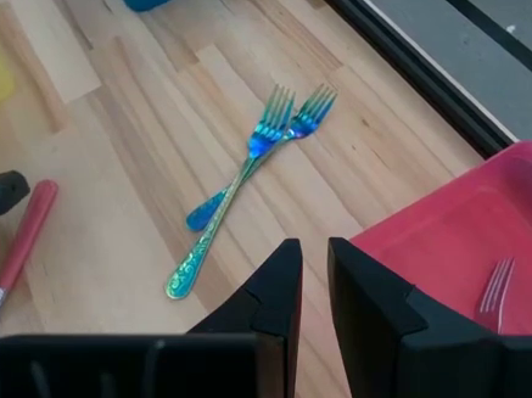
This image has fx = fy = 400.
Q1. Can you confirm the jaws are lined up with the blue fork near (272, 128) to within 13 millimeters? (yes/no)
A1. No

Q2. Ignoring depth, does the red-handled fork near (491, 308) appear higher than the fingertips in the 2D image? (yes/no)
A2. No

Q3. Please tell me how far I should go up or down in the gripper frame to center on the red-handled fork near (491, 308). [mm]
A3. Down 139 millimeters

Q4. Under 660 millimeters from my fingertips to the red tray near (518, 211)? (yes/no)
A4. Yes

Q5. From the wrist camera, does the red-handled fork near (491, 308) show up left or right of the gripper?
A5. Right

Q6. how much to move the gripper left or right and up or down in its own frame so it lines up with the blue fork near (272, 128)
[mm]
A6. Left 19 millimeters and down 25 millimeters

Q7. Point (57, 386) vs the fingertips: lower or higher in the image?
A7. Lower

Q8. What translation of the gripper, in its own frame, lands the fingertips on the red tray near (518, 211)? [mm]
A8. Right 190 millimeters, down 81 millimeters and forward 207 millimeters

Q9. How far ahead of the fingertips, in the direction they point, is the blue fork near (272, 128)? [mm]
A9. About 269 millimeters

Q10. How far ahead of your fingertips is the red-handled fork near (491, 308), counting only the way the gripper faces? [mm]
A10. About 153 millimeters

